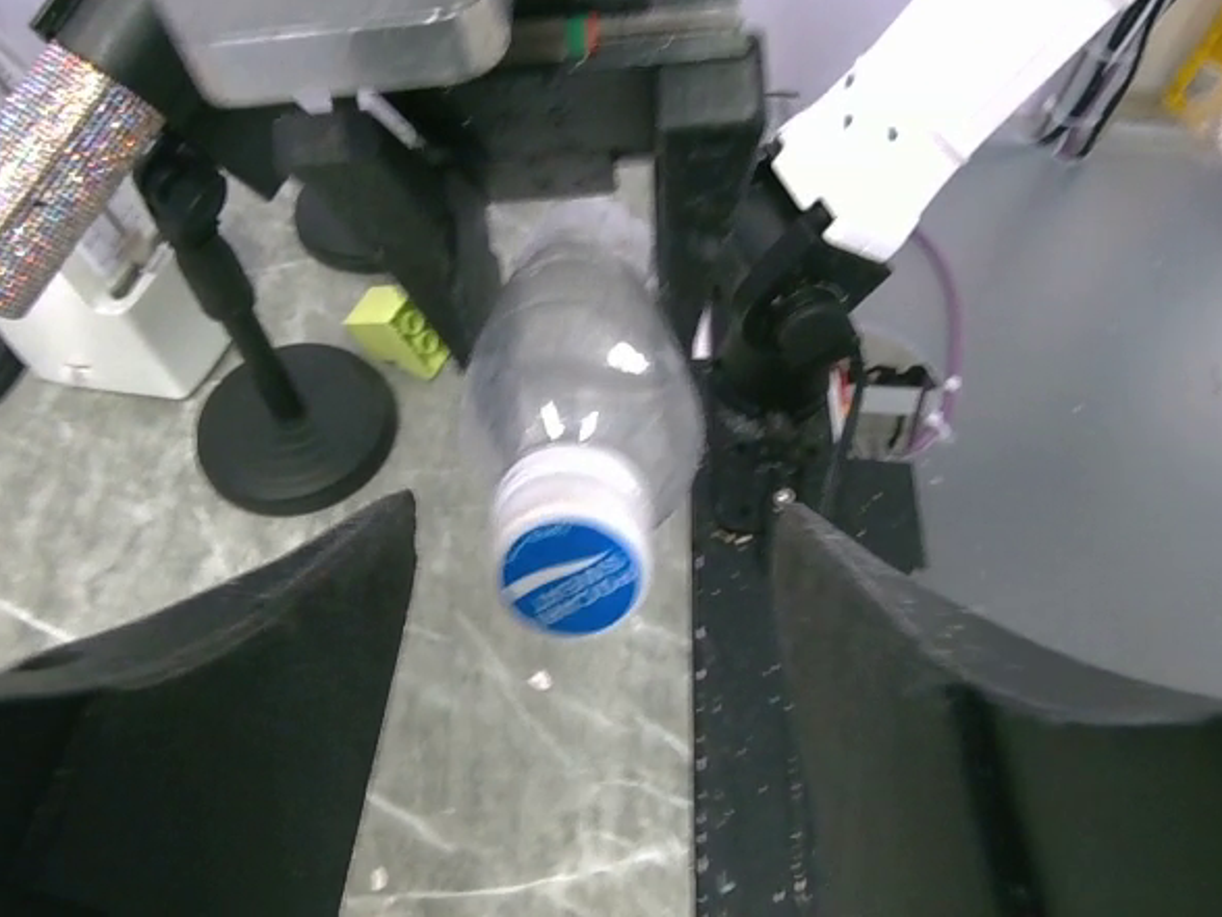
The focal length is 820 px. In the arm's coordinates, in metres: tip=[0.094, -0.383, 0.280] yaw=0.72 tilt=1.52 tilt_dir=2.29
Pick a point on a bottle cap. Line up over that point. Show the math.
Bottle cap: pixel (572, 512)
Spot straight below the gripper: (594, 519)
Gap right in the picture ≈ -0.003 m
Gap up in the picture ≈ -0.007 m
Picture right, in the arm's axes = (cos(yaw), sin(yaw)) = (cos(0.72), sin(0.72)) = (0.752, 0.659)
Picture up, in the arm's axes = (-sin(yaw), cos(yaw)) = (-0.659, 0.752)
Move = gap right · picture right + gap up · picture up = -0.003 · (0.752, 0.659) + (-0.007) · (-0.659, 0.752) = (0.002, -0.007) m
Goal = tip + move = (0.094, -0.383) + (0.002, -0.007) = (0.096, -0.390) m
Distance to move = √(0.002² + (-0.007)²) = 0.007 m
Lined up before moving (within 0.02 m)? 0.007 < 0.02, so yes
